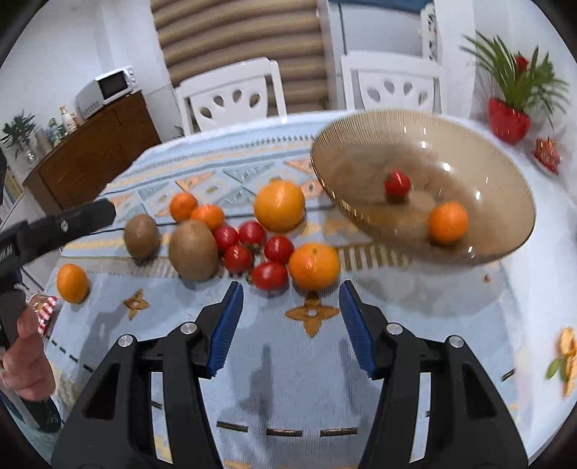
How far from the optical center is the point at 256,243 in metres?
0.229

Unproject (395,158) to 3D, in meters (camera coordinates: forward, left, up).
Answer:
(0.298, -0.162, 0.110)

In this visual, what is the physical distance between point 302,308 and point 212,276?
101 millimetres

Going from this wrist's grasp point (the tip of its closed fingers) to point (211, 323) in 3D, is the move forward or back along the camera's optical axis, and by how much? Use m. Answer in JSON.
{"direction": "back", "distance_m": 0.048}

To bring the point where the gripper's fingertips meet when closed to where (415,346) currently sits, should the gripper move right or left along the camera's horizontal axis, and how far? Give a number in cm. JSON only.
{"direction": "right", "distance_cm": 4.4}

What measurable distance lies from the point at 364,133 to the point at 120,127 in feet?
5.581

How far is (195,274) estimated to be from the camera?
201 mm

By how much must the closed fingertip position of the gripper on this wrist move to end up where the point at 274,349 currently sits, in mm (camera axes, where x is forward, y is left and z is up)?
(35, 12, -60)

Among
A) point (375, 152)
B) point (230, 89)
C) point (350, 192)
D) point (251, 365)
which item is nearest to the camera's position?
point (251, 365)

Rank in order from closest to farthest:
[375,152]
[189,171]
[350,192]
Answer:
1. [350,192]
2. [375,152]
3. [189,171]

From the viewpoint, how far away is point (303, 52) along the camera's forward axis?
4.189ft

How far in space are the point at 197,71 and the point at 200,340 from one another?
6.556 ft

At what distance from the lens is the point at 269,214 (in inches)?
8.89

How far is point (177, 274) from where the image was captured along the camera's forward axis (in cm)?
23.0

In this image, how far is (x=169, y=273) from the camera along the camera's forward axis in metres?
0.232

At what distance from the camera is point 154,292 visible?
0.713ft

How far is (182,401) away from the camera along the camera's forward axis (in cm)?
4.2

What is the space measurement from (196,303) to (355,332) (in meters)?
0.171

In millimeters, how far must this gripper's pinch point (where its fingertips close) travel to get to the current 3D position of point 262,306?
75

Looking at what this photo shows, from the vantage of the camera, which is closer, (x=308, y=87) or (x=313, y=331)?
(x=313, y=331)

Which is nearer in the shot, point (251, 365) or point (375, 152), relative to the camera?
point (251, 365)

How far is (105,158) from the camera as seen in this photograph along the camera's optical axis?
1.049 meters

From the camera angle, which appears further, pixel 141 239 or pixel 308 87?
pixel 308 87

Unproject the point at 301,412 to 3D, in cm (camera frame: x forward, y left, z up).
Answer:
(12.5, -1.0, -13.4)

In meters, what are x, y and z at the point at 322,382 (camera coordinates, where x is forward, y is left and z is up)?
(0.140, -0.026, -0.114)

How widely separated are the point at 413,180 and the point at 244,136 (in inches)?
14.26

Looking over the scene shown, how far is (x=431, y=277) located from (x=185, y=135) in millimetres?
824
